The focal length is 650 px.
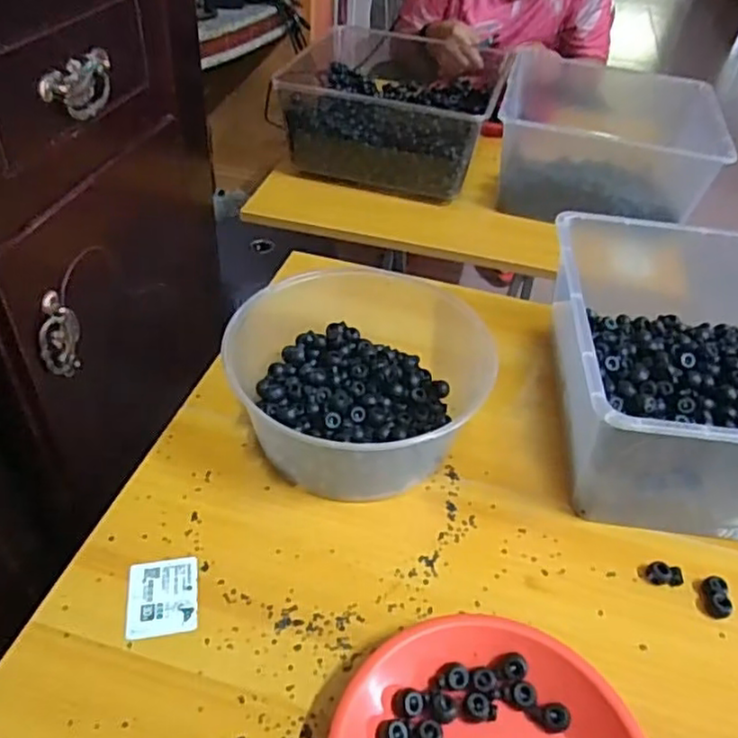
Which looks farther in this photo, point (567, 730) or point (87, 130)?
point (87, 130)

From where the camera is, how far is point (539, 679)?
17.41 inches

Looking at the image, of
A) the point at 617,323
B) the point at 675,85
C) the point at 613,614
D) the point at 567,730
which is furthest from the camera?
the point at 675,85

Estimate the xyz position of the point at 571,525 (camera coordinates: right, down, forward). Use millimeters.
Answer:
(172, 132, 554)

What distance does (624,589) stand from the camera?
0.511m

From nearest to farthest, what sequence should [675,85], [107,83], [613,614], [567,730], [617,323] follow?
1. [567,730]
2. [613,614]
3. [107,83]
4. [617,323]
5. [675,85]

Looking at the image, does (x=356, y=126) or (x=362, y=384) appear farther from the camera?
(x=356, y=126)

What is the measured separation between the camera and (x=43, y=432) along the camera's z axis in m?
0.614

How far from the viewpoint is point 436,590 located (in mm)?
502

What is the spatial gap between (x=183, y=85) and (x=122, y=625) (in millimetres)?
523

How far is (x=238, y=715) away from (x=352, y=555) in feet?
0.462

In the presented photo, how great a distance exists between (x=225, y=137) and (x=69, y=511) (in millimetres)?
1104

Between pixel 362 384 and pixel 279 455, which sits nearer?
pixel 279 455

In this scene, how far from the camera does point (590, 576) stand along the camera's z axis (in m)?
0.518

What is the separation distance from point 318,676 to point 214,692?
0.070m

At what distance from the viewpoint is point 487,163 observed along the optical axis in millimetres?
997

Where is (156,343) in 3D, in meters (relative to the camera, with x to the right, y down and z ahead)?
(-0.250, -0.030, 0.768)

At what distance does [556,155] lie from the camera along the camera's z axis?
1.041 meters

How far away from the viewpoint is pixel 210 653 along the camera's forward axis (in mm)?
456

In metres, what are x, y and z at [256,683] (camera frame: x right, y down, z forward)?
(-0.077, 0.213, 0.444)

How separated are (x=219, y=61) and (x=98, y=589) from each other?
1.082 metres

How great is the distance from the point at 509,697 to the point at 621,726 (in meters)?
0.070

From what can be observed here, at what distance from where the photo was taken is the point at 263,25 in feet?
4.156
